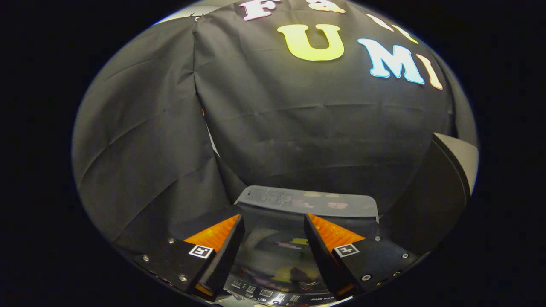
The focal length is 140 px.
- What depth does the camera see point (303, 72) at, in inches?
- ~21.3 in
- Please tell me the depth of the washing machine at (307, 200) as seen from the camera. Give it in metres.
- ~0.292 m
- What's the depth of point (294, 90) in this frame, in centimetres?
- ~59.2 cm
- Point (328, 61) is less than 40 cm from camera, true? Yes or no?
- No
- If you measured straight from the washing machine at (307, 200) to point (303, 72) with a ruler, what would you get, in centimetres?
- ~63.5 cm
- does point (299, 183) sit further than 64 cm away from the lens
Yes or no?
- Yes
